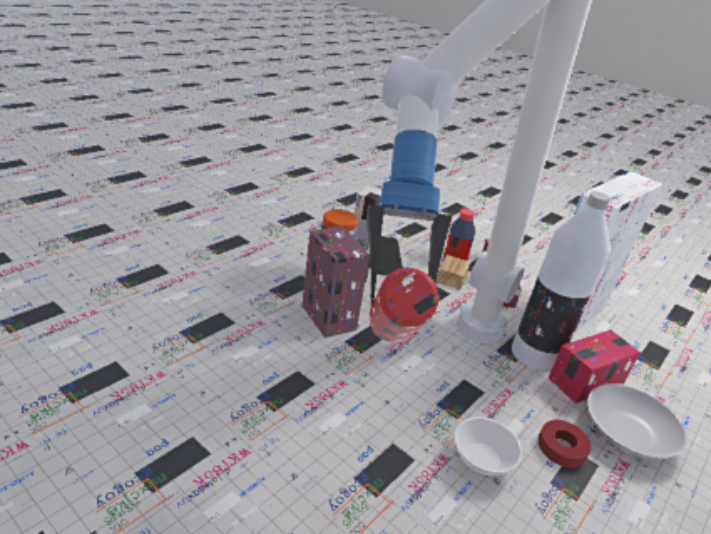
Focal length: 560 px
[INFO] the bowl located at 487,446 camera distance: 0.788m.
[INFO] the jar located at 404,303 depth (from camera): 0.556m.
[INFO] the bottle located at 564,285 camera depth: 0.860m.
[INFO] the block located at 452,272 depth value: 1.119m.
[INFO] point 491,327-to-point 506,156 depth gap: 0.876m.
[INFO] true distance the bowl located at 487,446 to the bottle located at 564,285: 0.273m.
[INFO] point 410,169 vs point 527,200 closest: Point 410,169.
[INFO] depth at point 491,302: 0.960m.
